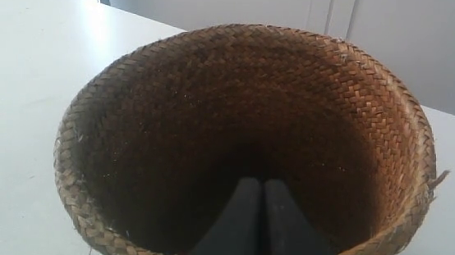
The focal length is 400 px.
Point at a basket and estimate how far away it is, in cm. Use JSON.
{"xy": [361, 111], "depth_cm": 36.8}
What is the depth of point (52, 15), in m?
0.84
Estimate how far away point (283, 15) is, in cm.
136.8
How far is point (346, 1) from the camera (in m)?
1.25
